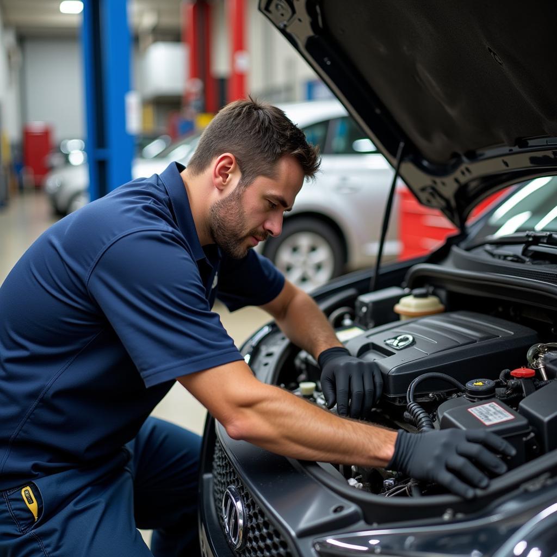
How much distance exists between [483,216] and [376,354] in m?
0.96

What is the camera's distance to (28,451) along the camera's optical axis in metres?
1.44

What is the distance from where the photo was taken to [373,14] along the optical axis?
1.65 m

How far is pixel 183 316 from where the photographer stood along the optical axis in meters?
1.25

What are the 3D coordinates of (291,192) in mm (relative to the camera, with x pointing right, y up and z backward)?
(31, 199, -1528)

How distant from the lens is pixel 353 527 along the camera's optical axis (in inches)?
42.2

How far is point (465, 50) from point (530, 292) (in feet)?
1.94

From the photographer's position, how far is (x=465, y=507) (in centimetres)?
103

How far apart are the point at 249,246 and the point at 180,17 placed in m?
20.0

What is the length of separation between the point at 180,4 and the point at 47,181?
9.85m

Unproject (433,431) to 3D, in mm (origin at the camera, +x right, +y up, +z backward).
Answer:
(276, -272, -1170)

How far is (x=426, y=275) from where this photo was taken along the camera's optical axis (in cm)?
204

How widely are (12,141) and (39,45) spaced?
5518 millimetres

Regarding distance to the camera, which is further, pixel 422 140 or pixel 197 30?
pixel 197 30

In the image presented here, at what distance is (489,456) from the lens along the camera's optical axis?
1.09 metres

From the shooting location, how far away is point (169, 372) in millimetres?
1219

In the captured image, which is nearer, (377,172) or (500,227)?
(500,227)

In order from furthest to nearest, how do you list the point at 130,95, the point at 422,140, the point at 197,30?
the point at 197,30 > the point at 130,95 > the point at 422,140

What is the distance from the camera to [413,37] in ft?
5.35

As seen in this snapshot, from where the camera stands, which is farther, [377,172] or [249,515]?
[377,172]

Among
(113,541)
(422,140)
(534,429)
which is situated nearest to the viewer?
(534,429)

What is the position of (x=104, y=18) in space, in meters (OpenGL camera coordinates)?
(-1.08, 1.61, -4.08)

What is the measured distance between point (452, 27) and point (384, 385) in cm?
83
